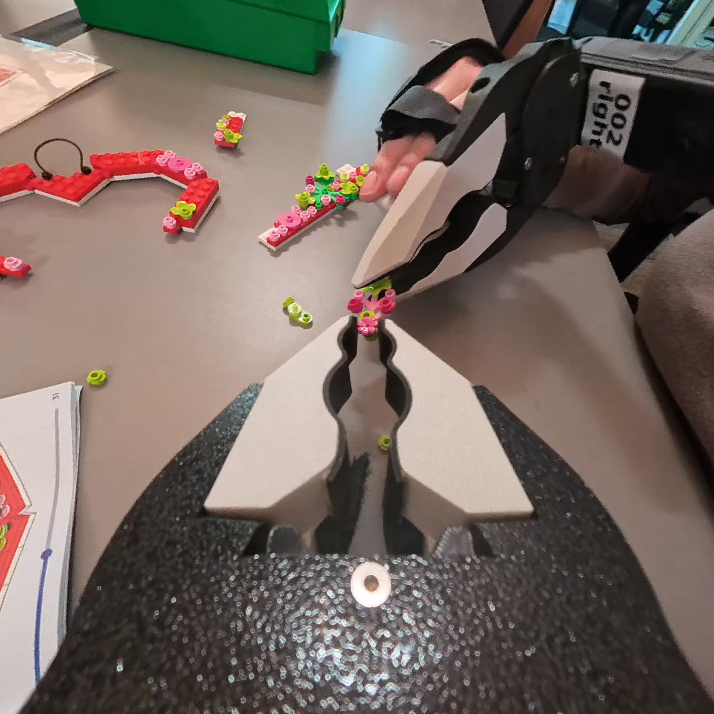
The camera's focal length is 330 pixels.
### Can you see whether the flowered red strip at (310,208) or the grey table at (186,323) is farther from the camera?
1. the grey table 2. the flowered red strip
2

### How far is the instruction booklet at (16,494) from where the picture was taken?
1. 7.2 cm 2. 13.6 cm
2

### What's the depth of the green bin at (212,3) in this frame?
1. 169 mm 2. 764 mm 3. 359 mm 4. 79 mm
3

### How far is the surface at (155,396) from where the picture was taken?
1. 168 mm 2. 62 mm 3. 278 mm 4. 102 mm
1

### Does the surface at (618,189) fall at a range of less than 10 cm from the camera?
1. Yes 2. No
2

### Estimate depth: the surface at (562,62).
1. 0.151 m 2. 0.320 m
1

